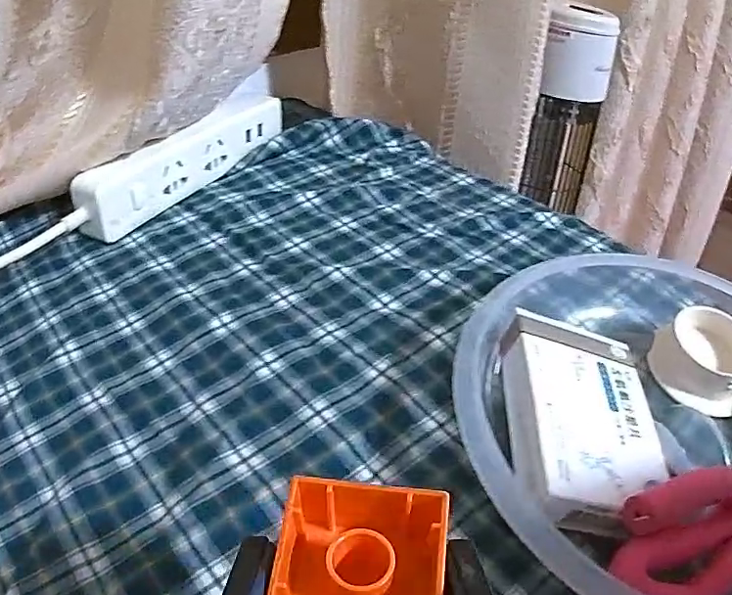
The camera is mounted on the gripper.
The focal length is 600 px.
Operator: Range to pixel 143,534?
Options: 20.5 cm | 10.5 cm
Robot: 20.5 cm
Operator: Please verify whether the lens is less than 50 cm from pixel 174,296.
Options: Yes | No
Robot: Yes
Operator: Checking: how far is pixel 133,53 from my camera right now?
Options: 35.7 cm | 77.4 cm
Robot: 35.7 cm
Operator: How far is pixel 133,53 from pixel 358,236?
Options: 39.5 cm | 19.5 cm
Robot: 19.5 cm
Operator: Is it more than 40 cm from the camera to pixel 22,385?
Options: Yes | No
Robot: No
Operator: Checking: how far is pixel 358,236 from my camera right now?
Options: 37.7 cm | 21.1 cm | 11.8 cm | 6.6 cm
Robot: 37.7 cm
Operator: Could you estimate how far pixel 674,507 is from the camera?
Options: 18.4 cm | 8.5 cm
Robot: 18.4 cm
